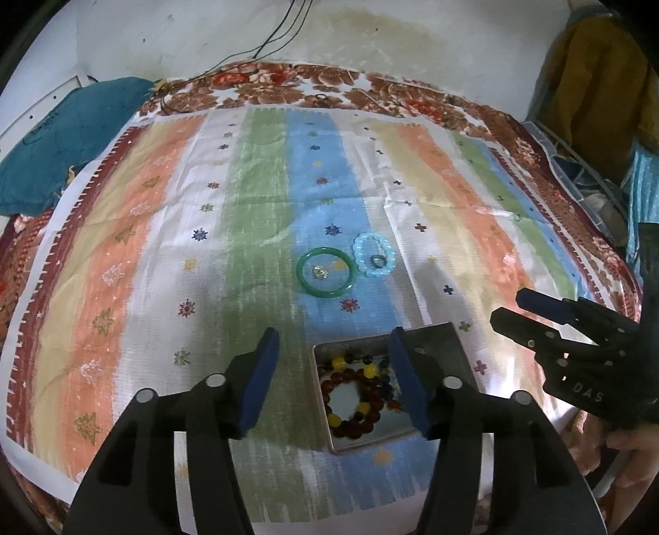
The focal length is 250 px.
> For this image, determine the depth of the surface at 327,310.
It's roughly 11.2 inches from the lens.
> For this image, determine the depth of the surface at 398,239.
It's roughly 14.3 inches from the lens.
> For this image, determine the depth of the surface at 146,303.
It's roughly 9.4 inches from the lens.
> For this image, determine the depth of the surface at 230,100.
It's roughly 22.8 inches from the lens.
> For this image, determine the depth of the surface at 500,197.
It's roughly 20.9 inches from the lens.
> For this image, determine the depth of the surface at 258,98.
It's roughly 23.6 inches from the lens.
